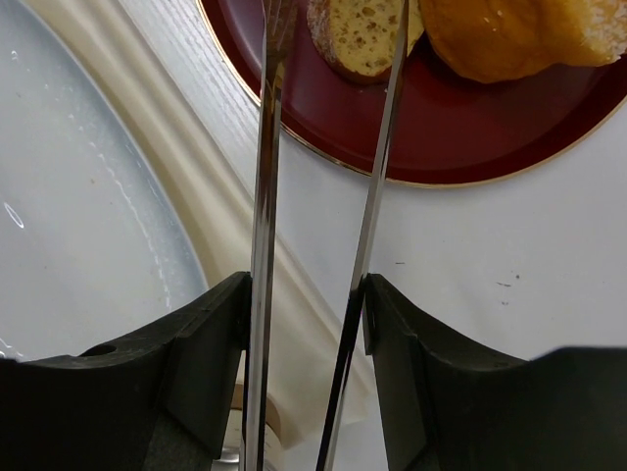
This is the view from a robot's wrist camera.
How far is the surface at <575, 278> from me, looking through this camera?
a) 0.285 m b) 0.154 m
a
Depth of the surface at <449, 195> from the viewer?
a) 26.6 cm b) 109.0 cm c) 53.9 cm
a
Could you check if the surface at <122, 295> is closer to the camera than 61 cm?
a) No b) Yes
b
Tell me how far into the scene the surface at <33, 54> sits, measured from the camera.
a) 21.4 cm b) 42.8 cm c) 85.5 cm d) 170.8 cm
a
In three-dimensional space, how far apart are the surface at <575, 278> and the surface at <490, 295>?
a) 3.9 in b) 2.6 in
b
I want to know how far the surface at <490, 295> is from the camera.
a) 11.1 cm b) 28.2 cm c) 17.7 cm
b
